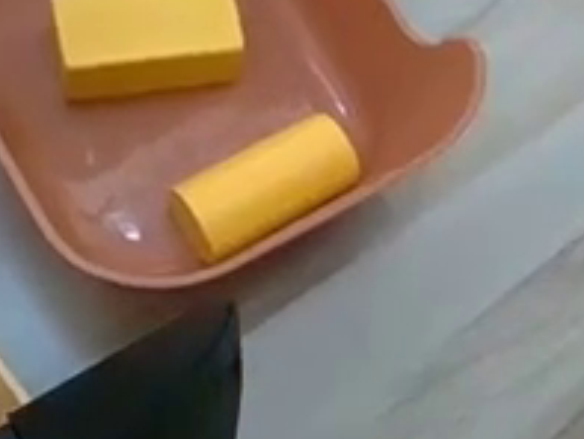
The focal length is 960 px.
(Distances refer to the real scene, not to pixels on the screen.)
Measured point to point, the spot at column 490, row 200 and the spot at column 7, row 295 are 18 cm apart.
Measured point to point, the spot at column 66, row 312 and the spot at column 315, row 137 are 10 cm apart.
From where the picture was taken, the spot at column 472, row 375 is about 35 cm away.
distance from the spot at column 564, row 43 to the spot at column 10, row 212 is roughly 23 cm
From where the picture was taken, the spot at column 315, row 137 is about 33 cm away.
